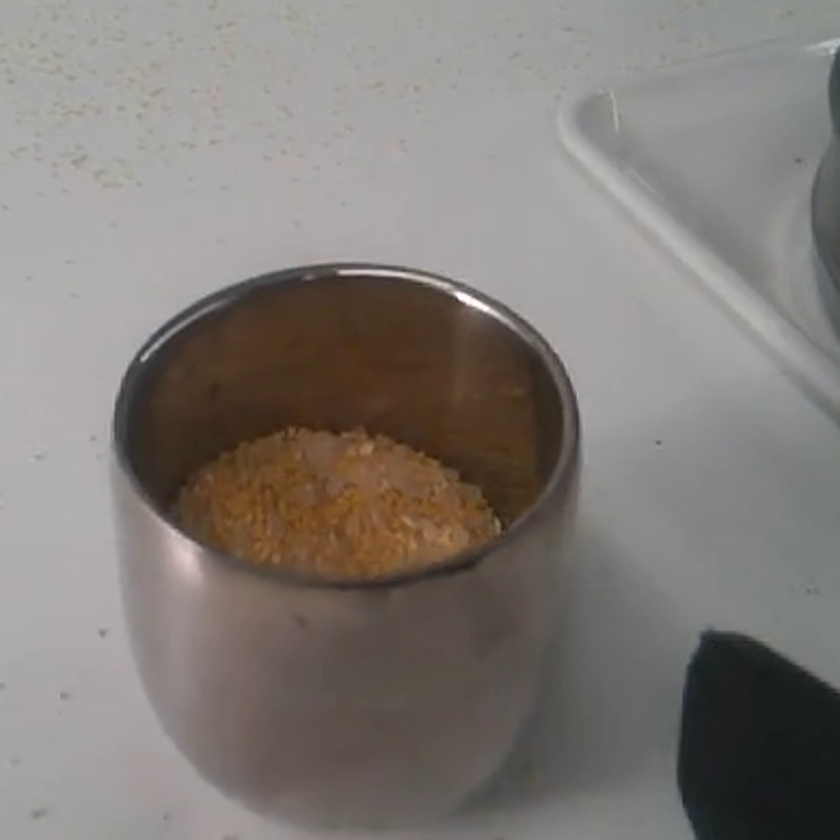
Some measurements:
- If the end effector wanted to touch the white tray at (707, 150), how should it shift along each of its own axes?
A. left by 0.13 meters, down by 0.04 meters, forward by 0.24 meters B. left by 0.13 meters, up by 0.04 meters, forward by 0.24 meters C. right by 0.13 meters, up by 0.04 meters, forward by 0.24 meters D. right by 0.13 meters, down by 0.04 meters, forward by 0.24 meters
- C.
- What is the depth value of the small steel cup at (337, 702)?
A. 0.25 meters B. 0.15 meters
- B.
